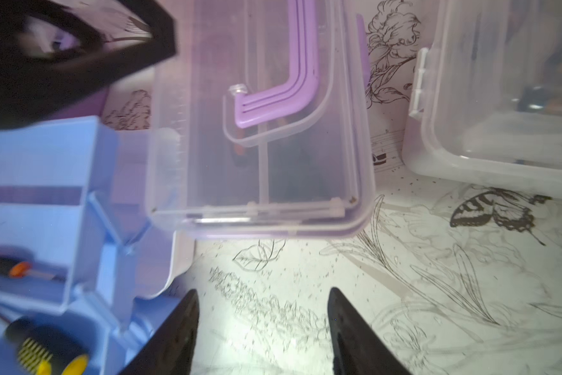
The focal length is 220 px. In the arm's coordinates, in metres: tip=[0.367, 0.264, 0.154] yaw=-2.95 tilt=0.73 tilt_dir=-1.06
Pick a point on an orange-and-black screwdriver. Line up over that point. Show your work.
Orange-and-black screwdriver: at (7, 267)
Spot straight below the gripper: (299, 261)
Error right in the image ≈ -0.215 m
Error up in the image ≈ 0.001 m
Image right, in the arm's axes = (cos(yaw), sin(yaw)) = (cos(-2.95), sin(-2.95)) = (-0.982, -0.190)
Image up, in the arm's axes = (-sin(yaw), cos(yaw)) = (0.190, -0.982)
Move = error right · image right + error up · image up = -0.215 · (-0.982, -0.190) + 0.001 · (0.190, -0.982) = (0.211, 0.040) m
Target = tip + move = (0.367, 0.264) + (0.211, 0.040) = (0.578, 0.304) m
Length of the move = √(0.211² + 0.040²) = 0.215 m
Lined up already (within 0.02 m)? 0.215 ≥ 0.02, so no
